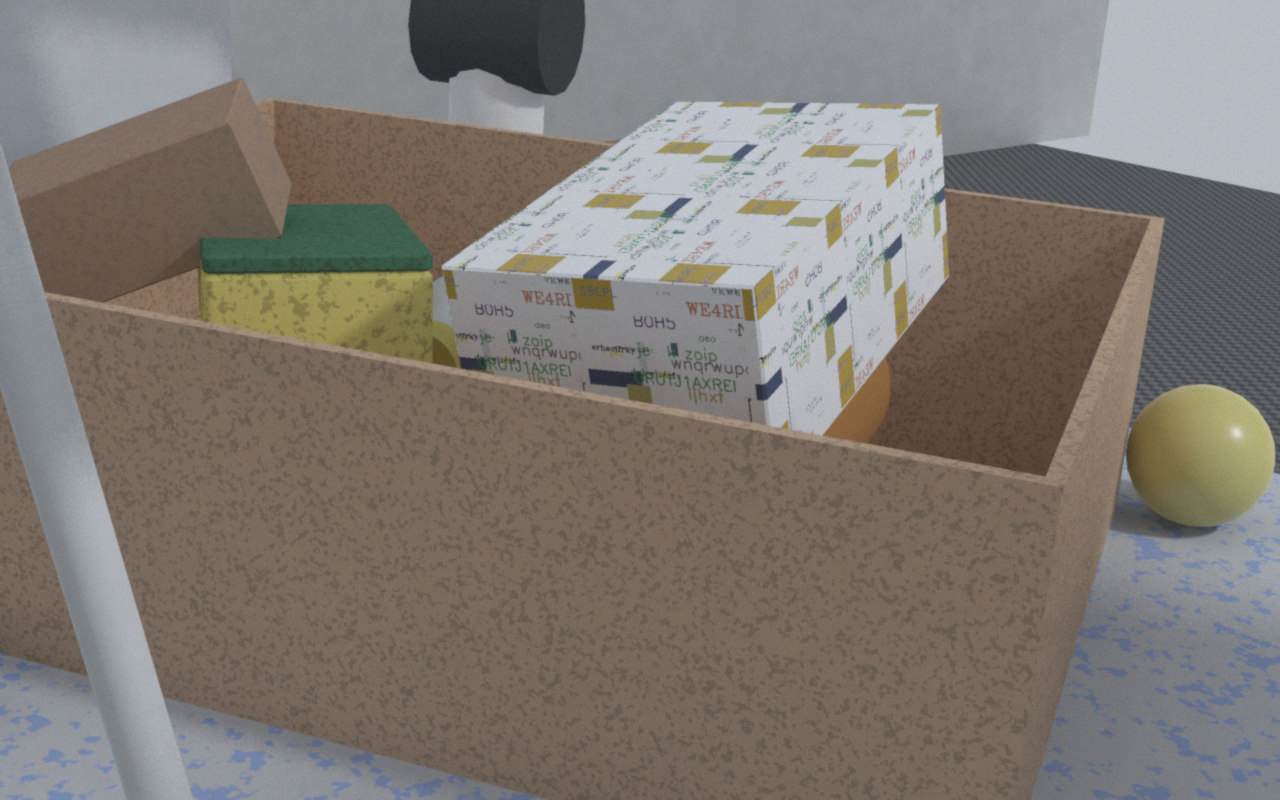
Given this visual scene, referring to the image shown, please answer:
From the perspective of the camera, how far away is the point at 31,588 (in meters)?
0.518

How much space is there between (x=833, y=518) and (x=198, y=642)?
0.201 meters

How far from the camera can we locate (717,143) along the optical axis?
1.837 ft

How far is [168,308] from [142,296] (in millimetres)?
20

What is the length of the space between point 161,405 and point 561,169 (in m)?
0.296

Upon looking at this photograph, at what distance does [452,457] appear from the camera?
449 mm

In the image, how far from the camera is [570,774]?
467 mm

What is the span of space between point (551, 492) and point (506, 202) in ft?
1.086

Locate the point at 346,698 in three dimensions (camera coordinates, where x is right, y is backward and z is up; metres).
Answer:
(-0.084, -0.487, -0.086)

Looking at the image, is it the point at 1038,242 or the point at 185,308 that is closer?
the point at 1038,242

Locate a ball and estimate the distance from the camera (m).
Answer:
[1200, 455], 0.649 m

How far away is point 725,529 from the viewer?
16.81 inches

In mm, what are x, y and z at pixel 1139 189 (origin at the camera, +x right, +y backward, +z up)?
(1474, -5011, 621)

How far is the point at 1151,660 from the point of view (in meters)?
0.571

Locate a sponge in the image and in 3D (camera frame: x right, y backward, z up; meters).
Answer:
(326,281), at (-0.100, -0.544, 0.038)

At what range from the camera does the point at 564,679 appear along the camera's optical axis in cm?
45.8

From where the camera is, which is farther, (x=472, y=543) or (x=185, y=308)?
(x=185, y=308)

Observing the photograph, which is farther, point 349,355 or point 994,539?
point 349,355

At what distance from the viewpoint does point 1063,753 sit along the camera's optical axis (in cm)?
51.2
